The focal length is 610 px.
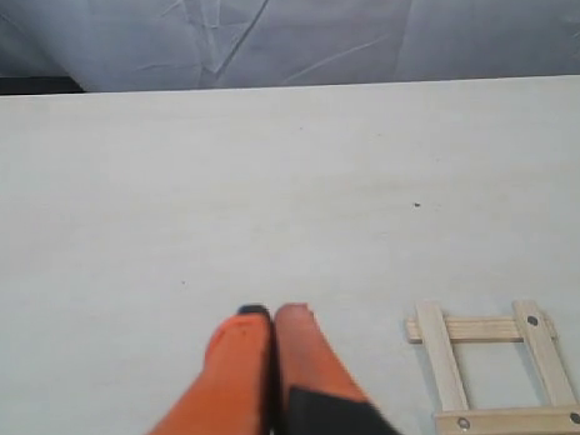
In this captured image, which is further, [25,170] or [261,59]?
[261,59]

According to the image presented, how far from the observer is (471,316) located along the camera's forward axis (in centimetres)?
47.2

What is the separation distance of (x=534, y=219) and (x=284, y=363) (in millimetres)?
521

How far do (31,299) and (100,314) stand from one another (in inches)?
2.09

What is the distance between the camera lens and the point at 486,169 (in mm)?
613

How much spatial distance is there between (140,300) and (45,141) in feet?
0.709

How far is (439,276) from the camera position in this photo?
1.666 feet

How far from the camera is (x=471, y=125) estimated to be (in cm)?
66.2

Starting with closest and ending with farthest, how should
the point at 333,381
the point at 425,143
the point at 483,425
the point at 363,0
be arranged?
the point at 333,381 → the point at 483,425 → the point at 425,143 → the point at 363,0

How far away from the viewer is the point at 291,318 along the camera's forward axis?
0.112 metres

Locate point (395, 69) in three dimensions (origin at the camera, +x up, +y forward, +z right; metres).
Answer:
(0.205, 0.849, 0.146)

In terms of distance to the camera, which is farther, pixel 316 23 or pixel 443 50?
pixel 443 50

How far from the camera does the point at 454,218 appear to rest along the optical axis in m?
0.558

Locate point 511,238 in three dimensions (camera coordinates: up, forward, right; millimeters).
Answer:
(-17, 547, 192)

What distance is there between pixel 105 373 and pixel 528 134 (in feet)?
1.597

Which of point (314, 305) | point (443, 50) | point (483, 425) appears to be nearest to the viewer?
point (483, 425)

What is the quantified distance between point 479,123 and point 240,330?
614 mm

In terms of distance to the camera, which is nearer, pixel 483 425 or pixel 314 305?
pixel 483 425

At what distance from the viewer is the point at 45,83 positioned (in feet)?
2.888

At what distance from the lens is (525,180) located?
0.606 metres

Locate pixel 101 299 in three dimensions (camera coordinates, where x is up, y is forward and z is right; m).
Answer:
(-0.061, 0.461, -0.141)

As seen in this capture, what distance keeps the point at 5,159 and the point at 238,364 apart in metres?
0.535

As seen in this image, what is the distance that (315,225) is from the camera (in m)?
0.536
